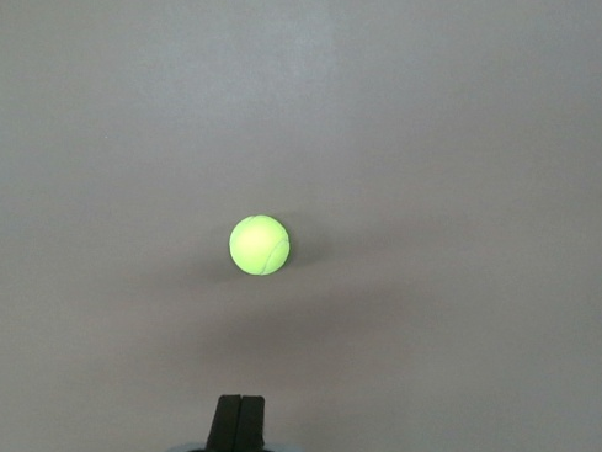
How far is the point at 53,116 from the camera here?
1.688 ft

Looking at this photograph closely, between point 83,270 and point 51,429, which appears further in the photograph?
point 51,429

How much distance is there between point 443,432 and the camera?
61.1 cm

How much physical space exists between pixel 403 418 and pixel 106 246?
423mm

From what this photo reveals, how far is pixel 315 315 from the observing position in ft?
1.880

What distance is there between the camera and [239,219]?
547 mm

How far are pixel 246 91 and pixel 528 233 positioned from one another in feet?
1.175

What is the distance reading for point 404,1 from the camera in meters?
0.509

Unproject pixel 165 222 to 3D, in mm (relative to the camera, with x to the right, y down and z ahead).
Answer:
(-157, -4, 543)

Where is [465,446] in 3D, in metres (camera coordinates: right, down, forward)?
(0.212, 0.284, 0.616)

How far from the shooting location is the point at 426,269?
1.862ft

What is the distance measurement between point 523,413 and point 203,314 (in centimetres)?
42.0

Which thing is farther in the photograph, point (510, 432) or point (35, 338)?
point (510, 432)

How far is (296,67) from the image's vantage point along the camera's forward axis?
1.694 feet

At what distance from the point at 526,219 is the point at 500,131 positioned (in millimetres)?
106

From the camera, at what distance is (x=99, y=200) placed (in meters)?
0.535

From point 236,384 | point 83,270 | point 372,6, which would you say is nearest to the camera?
point 372,6

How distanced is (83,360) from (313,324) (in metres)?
0.290

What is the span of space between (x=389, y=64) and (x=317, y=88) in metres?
0.081

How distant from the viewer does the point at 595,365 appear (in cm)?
59.9

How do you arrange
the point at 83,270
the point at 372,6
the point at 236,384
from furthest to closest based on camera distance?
1. the point at 236,384
2. the point at 83,270
3. the point at 372,6

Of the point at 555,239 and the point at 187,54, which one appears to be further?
the point at 555,239

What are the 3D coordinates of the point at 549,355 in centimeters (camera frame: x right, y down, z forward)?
(30.3, 15.8, 59.4)
